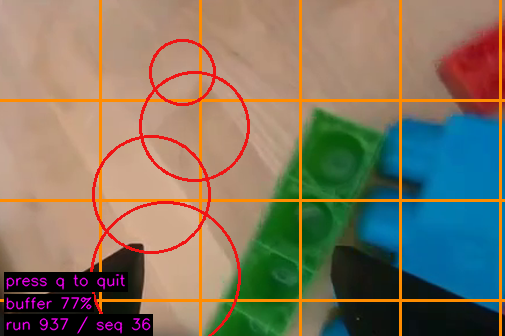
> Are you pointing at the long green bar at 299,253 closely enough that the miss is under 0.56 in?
No
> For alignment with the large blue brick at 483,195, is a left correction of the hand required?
No
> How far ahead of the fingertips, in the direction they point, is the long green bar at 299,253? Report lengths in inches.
1.8 in
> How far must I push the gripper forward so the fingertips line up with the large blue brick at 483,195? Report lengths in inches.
1.4 in
